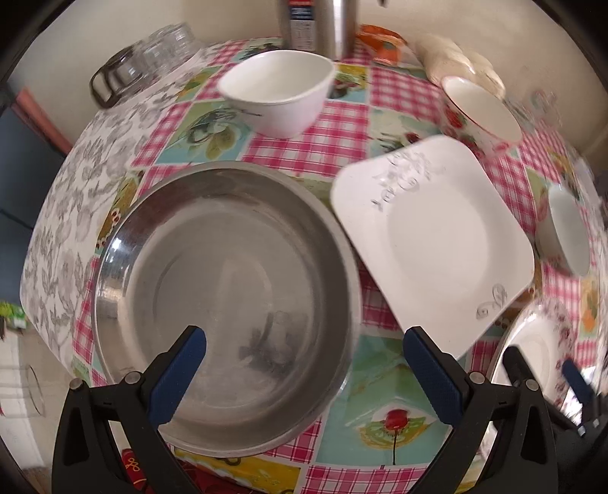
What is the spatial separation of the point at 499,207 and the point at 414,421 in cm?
20.7

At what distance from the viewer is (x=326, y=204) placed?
0.642ft

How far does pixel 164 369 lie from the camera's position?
67mm

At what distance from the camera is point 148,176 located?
0.727ft

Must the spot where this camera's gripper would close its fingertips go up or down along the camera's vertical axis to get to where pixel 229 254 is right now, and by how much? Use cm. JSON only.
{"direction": "up", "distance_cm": 4.0}

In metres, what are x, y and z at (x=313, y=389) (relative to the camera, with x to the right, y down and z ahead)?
(0.007, 0.087, 0.142)

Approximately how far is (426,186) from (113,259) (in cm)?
30.5

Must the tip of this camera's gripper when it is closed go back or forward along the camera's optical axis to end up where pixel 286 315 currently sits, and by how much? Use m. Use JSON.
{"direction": "forward", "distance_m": 0.042}

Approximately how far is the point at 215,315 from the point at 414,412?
0.181m

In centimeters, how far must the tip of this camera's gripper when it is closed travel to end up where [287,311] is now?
4.4

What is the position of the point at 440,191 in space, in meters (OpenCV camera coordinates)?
(0.131, -0.066, 0.187)

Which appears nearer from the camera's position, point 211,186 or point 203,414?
point 203,414

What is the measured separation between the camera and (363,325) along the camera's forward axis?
0.167 m

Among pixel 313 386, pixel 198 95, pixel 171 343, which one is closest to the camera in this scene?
pixel 313 386

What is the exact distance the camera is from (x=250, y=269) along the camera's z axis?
0.602 ft

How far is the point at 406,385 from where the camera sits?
0.151 m

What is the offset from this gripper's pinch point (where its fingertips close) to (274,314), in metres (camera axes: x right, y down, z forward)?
(-0.022, 0.005, 0.042)

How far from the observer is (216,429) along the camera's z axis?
137 mm

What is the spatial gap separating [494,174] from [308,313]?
0.273 m

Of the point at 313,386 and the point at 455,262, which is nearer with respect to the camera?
the point at 313,386

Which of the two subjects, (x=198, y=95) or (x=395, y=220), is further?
(x=198, y=95)

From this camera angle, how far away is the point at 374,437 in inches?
5.50

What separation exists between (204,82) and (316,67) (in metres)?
0.209

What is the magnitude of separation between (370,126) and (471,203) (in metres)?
0.136

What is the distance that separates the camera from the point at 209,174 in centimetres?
17.8

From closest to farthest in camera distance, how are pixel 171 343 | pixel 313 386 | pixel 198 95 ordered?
pixel 313 386, pixel 171 343, pixel 198 95

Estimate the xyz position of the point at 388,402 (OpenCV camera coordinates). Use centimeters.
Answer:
(6.7, 11.0, 14.8)
